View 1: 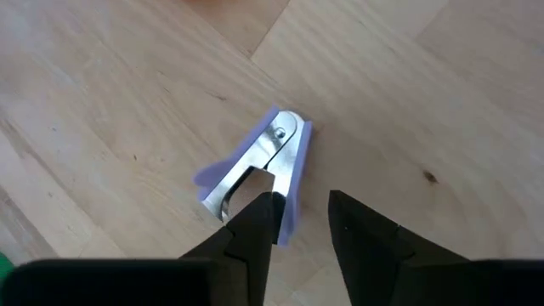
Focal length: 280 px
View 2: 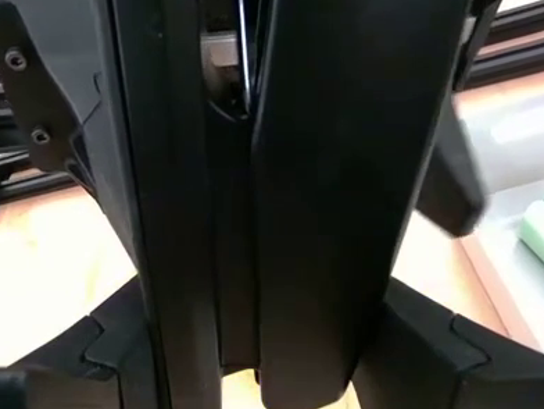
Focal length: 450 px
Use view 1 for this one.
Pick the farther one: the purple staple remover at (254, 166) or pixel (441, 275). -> I think the purple staple remover at (254, 166).
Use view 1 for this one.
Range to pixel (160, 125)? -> It's about 0.147 m away.
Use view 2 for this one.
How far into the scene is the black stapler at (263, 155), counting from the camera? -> Estimated at 0.060 m.
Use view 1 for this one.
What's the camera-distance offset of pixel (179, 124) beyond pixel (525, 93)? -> Roughly 0.048 m farther from the camera.
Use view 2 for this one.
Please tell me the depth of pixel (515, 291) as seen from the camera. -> Depth: 0.297 m.
